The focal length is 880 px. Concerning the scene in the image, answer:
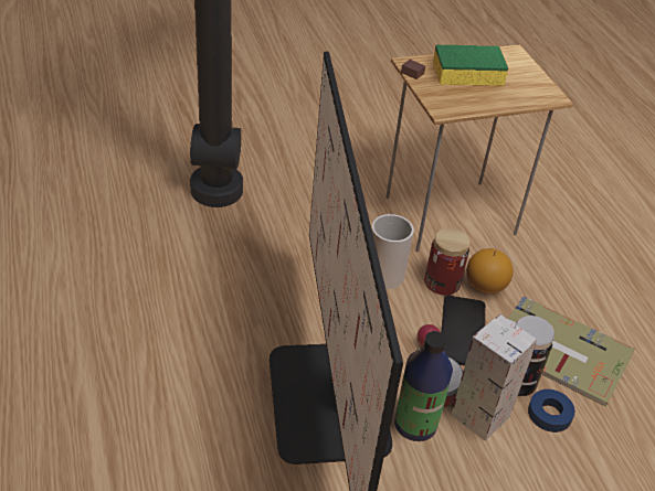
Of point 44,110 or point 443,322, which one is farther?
point 44,110

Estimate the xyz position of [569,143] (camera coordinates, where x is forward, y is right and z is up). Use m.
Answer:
(1.910, 0.527, 0.222)

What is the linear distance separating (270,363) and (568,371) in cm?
48.1

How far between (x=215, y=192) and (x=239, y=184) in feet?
0.16

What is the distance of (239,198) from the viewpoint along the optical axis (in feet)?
5.51

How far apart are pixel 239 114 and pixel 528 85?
26.46 inches

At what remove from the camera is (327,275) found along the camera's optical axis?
128.4 centimetres

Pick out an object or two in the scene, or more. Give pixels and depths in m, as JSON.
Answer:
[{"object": "phone", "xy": [461, 324], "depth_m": 1.477}, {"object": "monitor", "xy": [346, 327], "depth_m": 1.126}, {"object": "jar", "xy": [446, 262], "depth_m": 1.477}, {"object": "mug", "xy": [392, 249], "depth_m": 1.474}]

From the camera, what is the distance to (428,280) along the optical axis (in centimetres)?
153.1

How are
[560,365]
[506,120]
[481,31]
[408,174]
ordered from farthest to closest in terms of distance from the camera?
[481,31], [506,120], [408,174], [560,365]

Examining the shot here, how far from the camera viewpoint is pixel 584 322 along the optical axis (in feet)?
4.97

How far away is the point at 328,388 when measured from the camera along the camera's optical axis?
1353 mm

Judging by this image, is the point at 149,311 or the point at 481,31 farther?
the point at 481,31

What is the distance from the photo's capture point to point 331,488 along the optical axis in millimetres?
1236

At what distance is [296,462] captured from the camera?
1.26 m

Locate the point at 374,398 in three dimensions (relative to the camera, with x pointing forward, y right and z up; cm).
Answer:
(94.6, 5.1, -16.6)

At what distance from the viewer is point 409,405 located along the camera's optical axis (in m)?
1.26

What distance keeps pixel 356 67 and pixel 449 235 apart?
729 mm
